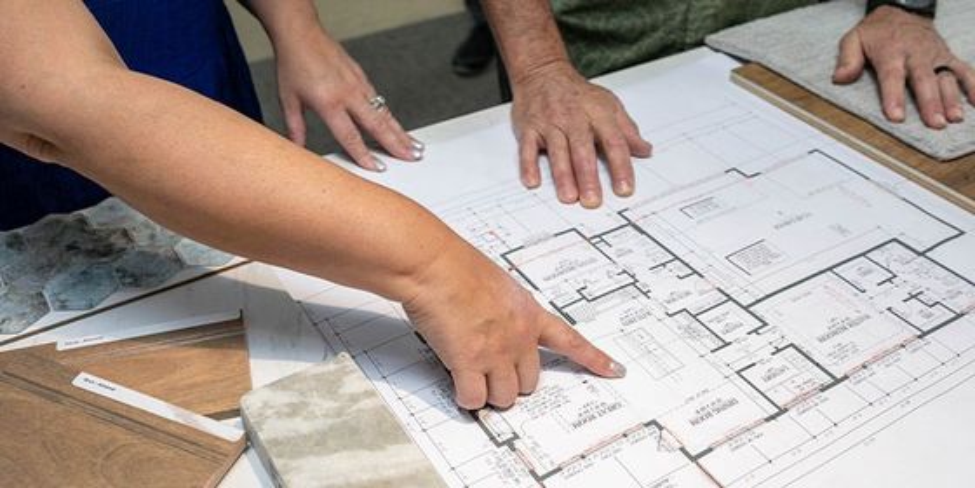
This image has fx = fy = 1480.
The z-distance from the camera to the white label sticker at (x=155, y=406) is 42in.
